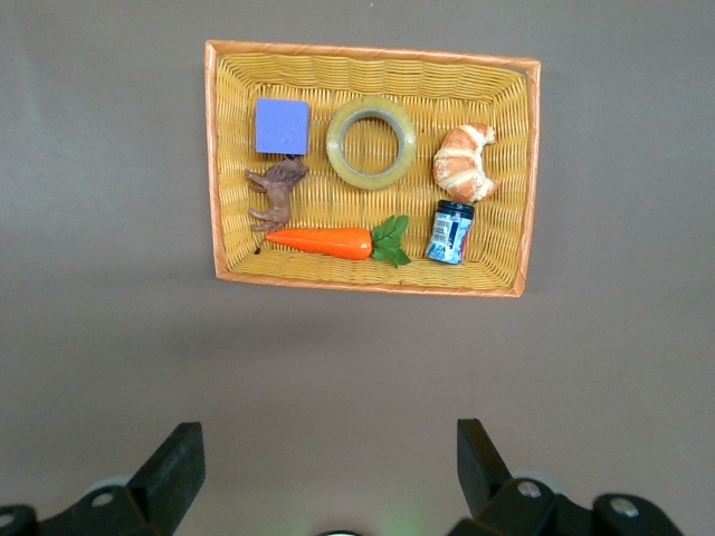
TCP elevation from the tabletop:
45 cm
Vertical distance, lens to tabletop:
60 cm
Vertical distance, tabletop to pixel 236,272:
6 cm
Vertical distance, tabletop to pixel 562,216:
0 cm
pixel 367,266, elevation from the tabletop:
3 cm
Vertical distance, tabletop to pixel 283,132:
7 cm
